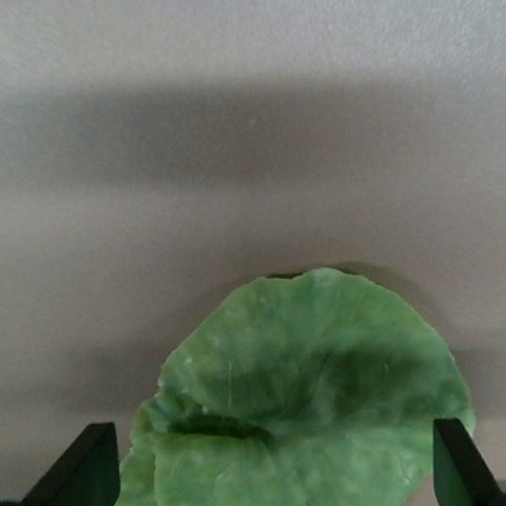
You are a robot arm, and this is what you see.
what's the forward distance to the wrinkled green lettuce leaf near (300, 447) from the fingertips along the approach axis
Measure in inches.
0.9
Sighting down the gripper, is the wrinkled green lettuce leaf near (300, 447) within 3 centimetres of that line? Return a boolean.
True
